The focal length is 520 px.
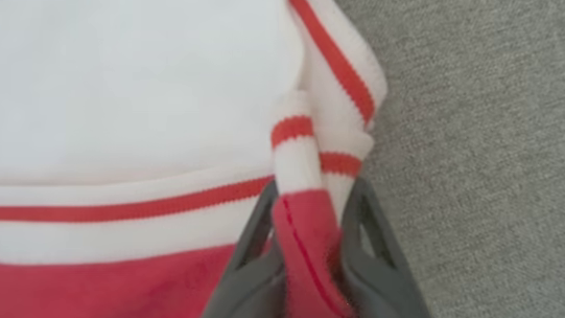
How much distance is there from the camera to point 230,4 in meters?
0.139

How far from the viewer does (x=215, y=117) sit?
136 millimetres

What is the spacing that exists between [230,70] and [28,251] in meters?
0.071

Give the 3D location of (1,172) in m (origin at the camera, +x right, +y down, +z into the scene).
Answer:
(-0.075, 0.004, 0.145)

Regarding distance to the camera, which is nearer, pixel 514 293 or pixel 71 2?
pixel 514 293

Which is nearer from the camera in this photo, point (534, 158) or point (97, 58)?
point (534, 158)

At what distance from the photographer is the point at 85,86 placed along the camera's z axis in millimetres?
146

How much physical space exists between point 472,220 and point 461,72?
0.038 metres

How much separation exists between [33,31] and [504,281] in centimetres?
14.4

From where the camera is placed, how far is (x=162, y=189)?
0.442 feet

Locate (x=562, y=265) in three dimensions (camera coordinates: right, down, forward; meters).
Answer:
(0.070, 0.026, 0.120)

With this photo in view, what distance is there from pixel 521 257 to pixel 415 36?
0.063 metres

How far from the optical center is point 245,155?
13.2 centimetres

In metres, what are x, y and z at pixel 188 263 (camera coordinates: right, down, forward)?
(-0.023, 0.026, 0.131)

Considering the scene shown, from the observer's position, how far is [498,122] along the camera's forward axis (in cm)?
12.7

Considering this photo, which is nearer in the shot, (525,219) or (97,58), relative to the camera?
(525,219)

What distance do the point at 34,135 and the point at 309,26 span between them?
0.080 metres

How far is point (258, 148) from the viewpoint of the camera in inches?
5.18

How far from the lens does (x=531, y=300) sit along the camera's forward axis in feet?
0.397

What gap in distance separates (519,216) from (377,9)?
6.5cm

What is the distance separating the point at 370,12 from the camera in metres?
0.136
